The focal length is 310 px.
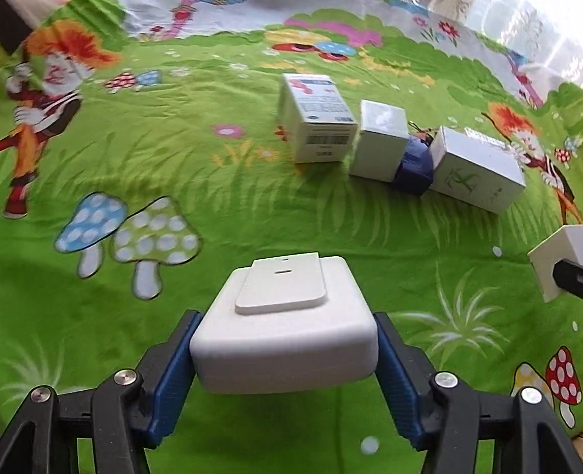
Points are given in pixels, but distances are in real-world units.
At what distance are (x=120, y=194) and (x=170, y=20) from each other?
328 mm

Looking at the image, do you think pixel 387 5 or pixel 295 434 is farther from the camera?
pixel 387 5

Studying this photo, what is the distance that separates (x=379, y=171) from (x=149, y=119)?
0.195 metres

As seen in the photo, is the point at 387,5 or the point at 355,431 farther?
the point at 387,5

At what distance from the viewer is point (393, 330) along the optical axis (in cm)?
10.3

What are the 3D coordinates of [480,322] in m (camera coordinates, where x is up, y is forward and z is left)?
(-0.059, 0.184, -0.132)

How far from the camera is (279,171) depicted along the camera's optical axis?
8.81 inches

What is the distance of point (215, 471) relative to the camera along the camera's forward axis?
12.1cm

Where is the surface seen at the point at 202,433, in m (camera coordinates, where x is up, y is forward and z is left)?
(-0.098, 0.131, 0.044)

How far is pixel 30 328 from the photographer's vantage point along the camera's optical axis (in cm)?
13.6

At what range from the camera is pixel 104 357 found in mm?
140

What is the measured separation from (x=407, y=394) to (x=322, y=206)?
0.153 m

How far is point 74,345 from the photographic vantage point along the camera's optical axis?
139 millimetres

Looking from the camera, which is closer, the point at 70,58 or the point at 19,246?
the point at 19,246

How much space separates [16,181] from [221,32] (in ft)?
1.012

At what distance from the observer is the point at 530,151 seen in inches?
12.50

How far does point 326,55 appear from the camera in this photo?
0.338m
